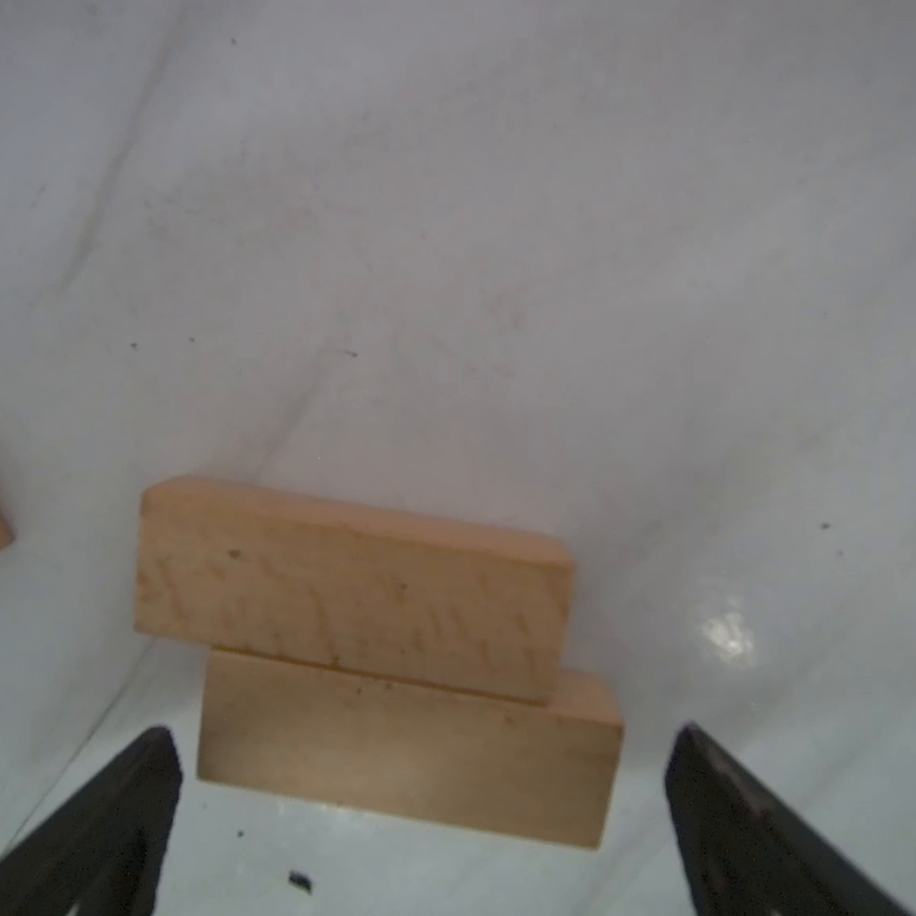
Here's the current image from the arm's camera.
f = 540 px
Does the direction the gripper faces take it within 9 mm of the wood block located at (308, 732)?
Answer:
nope
